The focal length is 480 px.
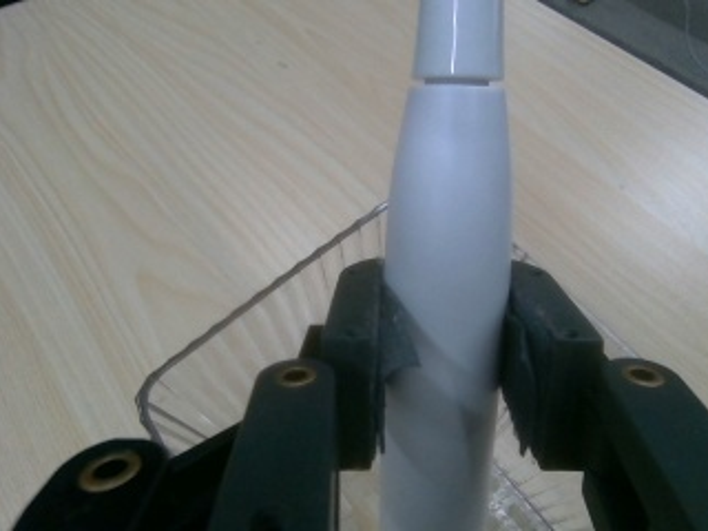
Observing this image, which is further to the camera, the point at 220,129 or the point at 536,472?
the point at 220,129

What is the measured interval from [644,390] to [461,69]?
57 mm

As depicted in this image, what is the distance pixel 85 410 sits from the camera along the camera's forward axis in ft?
0.712

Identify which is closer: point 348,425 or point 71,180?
point 348,425

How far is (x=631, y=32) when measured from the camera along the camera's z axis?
134.1 centimetres

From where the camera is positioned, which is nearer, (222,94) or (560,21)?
(222,94)

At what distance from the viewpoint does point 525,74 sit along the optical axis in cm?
32.2

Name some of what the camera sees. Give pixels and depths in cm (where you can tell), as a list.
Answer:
- white electric toothbrush (448, 222): 8.2 cm
- clear plastic box (259, 321)

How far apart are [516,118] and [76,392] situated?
0.283m

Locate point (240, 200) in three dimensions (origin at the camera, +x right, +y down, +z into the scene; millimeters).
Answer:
(-63, -37, 275)

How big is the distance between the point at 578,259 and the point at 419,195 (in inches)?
7.59

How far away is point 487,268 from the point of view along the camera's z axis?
0.278ft

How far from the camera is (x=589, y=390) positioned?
0.234 feet

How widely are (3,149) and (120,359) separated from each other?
170mm

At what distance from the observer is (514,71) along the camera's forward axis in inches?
12.72

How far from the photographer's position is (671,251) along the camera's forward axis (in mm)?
243

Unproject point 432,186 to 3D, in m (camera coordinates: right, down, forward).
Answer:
(0.014, -0.014, 0.082)

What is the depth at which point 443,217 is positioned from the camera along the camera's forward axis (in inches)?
3.24
